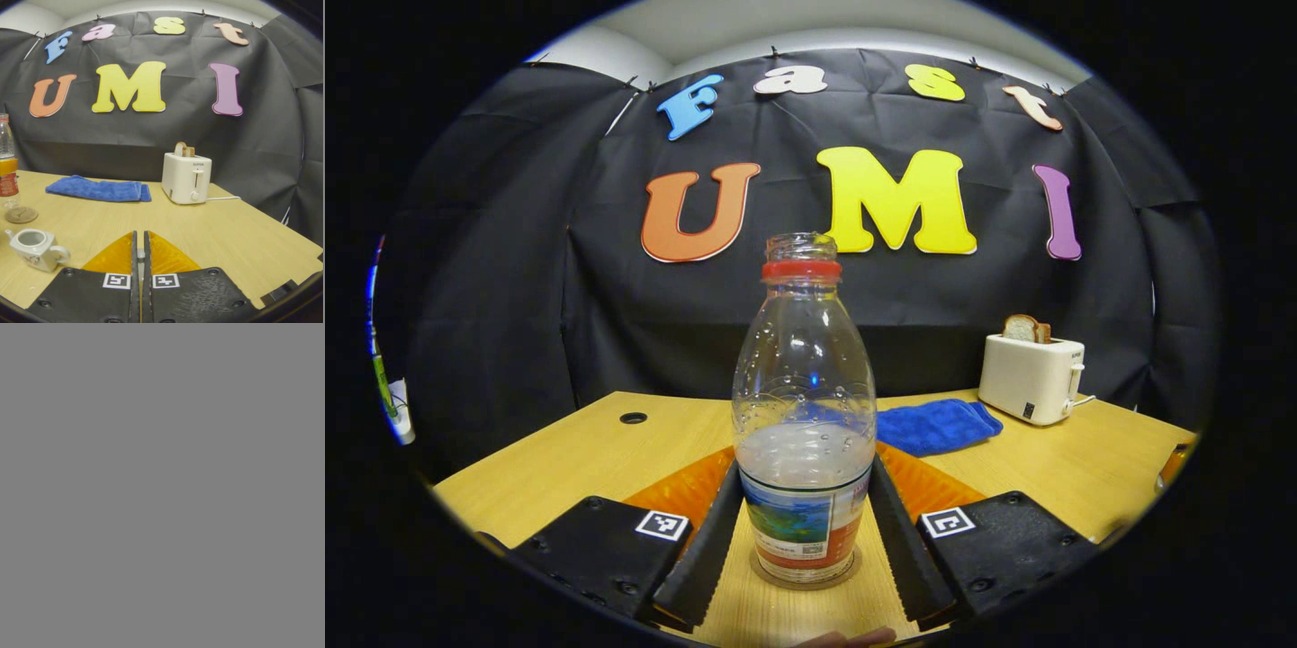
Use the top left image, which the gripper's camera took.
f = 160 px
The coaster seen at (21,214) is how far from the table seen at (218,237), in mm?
455 mm.
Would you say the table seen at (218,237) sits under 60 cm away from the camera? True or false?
True.
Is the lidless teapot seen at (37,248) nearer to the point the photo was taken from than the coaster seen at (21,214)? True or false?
True.
